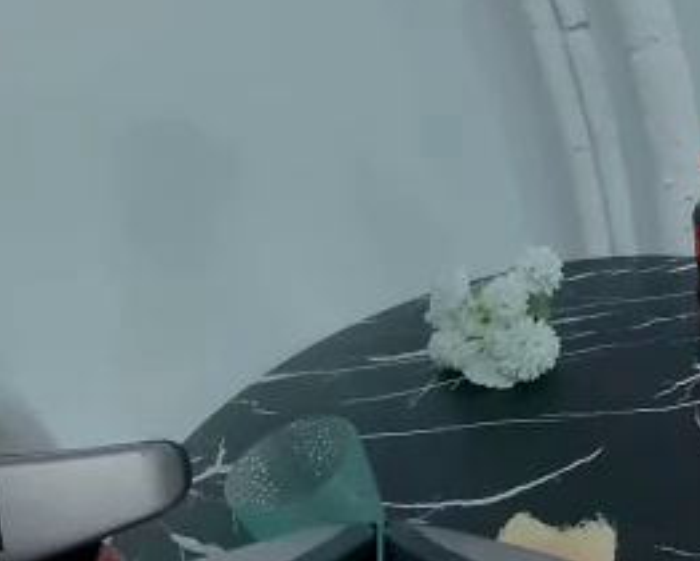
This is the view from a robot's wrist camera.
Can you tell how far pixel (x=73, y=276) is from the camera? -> 0.709 metres
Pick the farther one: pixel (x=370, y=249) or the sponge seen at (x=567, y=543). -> Pixel (x=370, y=249)
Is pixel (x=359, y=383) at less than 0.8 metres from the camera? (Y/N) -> Y
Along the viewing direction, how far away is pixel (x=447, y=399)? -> 0.375 metres
